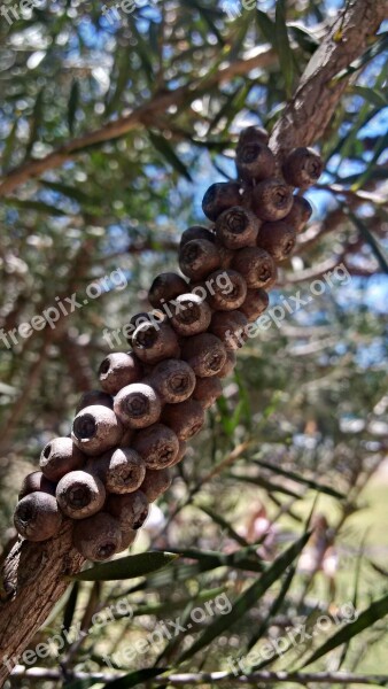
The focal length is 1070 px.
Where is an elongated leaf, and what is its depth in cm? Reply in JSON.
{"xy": [248, 597], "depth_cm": 17.0}
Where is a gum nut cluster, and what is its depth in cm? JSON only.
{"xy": [170, 357], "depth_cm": 14.7}
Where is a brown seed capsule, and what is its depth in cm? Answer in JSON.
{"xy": [118, 470], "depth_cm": 13.8}
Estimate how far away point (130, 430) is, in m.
0.144
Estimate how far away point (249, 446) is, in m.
0.220
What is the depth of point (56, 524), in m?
0.137
